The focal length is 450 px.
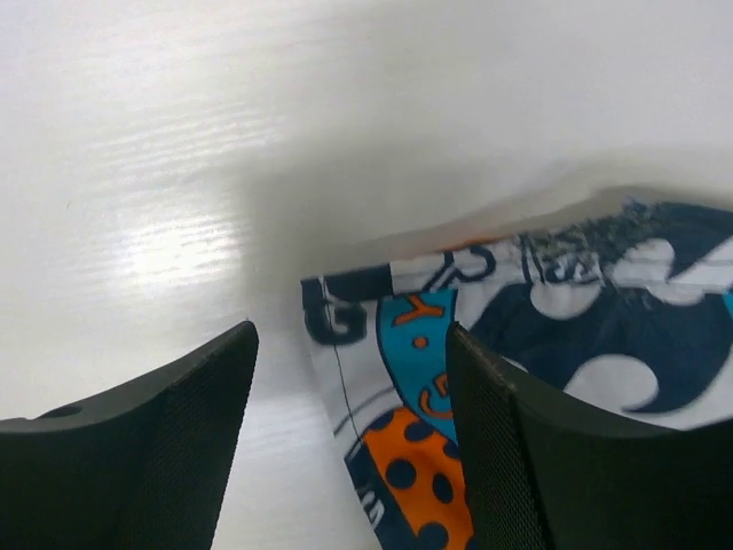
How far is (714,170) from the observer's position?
0.171 meters

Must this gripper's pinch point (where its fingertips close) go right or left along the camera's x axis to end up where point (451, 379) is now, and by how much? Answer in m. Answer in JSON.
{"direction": "right", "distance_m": 0.032}

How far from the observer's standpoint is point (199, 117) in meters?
0.154

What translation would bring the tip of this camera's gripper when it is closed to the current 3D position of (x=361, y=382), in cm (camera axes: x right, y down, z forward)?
(0.4, 2.3, 2.5)

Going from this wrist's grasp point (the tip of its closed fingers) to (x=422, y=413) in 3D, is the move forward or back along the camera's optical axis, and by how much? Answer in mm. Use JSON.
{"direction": "forward", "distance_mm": 26}

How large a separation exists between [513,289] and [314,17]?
4.58 inches

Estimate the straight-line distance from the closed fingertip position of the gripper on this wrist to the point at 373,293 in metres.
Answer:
0.023

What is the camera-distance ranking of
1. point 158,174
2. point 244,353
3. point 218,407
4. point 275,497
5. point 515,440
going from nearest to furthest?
point 515,440, point 218,407, point 244,353, point 158,174, point 275,497

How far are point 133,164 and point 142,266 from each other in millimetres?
37

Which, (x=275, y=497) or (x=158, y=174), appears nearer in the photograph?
(x=158, y=174)

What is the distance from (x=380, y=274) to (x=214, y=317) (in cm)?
6.6

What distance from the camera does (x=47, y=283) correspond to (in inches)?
6.50

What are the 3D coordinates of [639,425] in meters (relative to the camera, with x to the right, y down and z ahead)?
(0.045, 0.024, 0.073)

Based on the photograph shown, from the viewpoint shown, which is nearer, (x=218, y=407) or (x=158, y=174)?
(x=218, y=407)

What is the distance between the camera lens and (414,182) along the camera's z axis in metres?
0.165

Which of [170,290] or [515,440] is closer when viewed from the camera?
[515,440]

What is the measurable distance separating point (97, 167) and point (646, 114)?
0.652 ft

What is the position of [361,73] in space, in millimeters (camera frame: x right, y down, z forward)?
(-2, -71, 154)

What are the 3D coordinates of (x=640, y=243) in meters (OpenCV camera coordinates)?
(0.098, -0.013, 0.159)

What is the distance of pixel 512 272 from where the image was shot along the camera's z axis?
16.4cm

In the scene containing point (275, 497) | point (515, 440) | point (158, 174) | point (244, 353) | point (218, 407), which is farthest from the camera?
point (275, 497)

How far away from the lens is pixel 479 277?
0.541ft

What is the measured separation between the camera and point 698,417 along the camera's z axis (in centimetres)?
16.7

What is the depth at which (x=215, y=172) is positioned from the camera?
0.522ft

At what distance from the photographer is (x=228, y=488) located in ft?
0.629

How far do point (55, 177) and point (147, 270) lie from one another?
0.044 m

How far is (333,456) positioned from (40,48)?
0.600 ft
